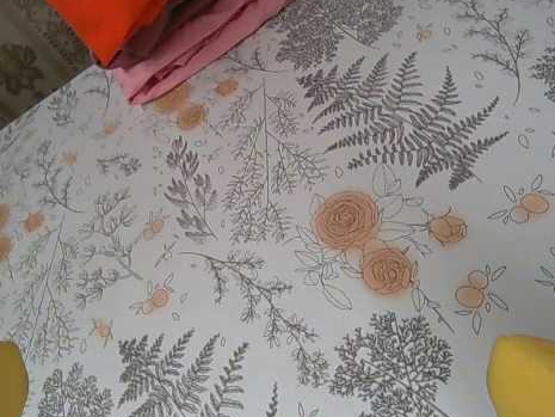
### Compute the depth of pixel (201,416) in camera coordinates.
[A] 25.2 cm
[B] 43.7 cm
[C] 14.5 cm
A

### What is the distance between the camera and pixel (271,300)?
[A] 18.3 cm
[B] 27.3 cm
B

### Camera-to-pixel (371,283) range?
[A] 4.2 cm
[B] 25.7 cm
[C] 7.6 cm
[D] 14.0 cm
B

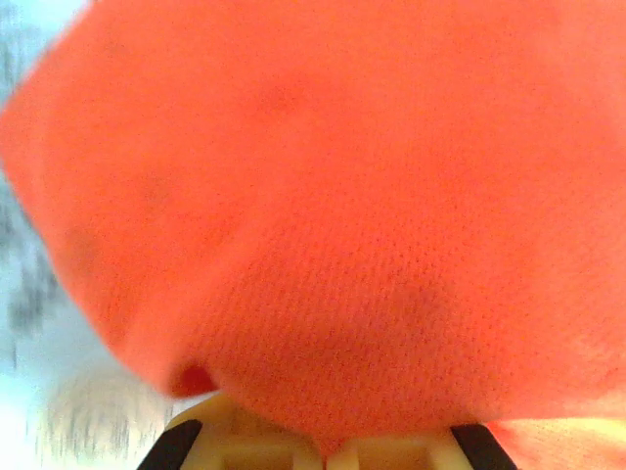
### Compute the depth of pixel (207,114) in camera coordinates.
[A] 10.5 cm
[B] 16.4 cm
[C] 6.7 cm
A

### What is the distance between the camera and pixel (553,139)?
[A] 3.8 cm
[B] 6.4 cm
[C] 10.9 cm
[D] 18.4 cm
C

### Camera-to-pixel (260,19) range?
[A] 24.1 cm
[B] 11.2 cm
B

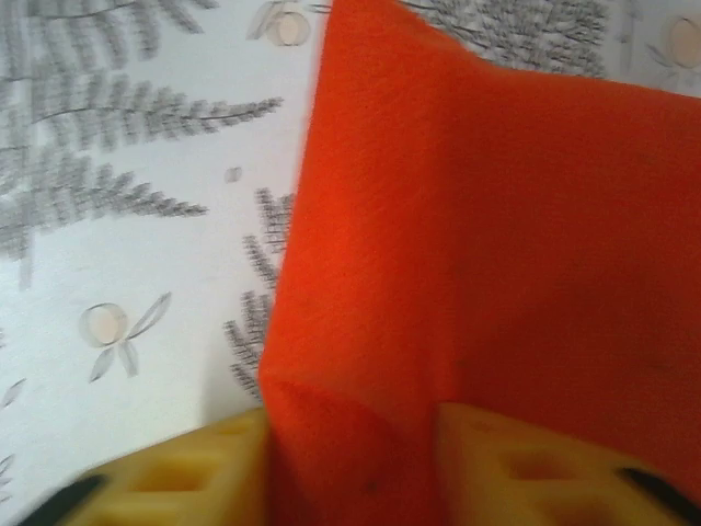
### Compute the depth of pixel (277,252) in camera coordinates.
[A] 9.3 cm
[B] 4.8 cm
A

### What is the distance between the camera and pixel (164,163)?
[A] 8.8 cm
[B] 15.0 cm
A

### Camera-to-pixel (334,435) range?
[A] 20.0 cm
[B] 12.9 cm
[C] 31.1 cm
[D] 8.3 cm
D

